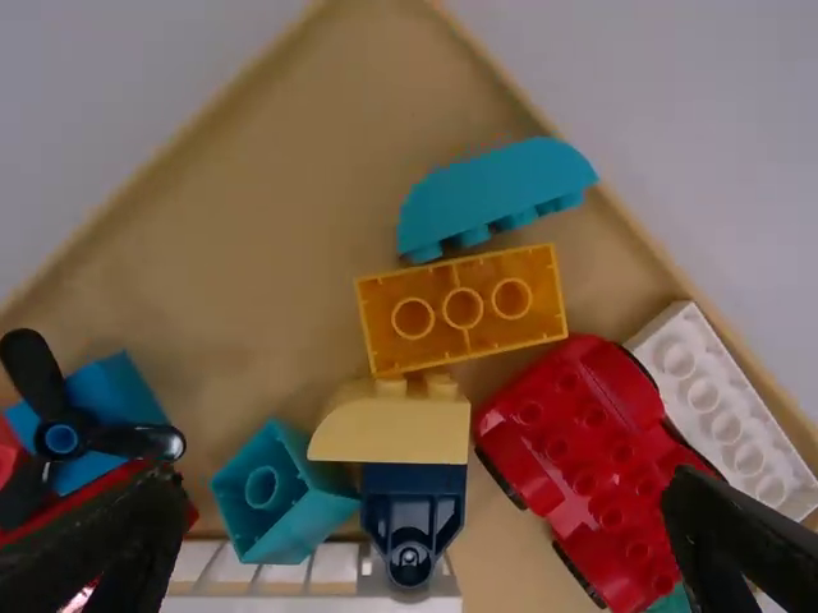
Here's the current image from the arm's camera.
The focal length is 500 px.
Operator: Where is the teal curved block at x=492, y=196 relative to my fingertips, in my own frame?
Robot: 21 millimeters right, 37 millimeters up, 81 millimeters forward
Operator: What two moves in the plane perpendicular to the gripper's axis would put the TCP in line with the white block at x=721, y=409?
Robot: 110 millimeters right, 39 millimeters down
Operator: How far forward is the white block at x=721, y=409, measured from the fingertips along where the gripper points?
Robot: 77 millimeters
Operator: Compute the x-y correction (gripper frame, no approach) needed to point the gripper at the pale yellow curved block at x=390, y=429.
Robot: 10 millimeters left, 27 millimeters down
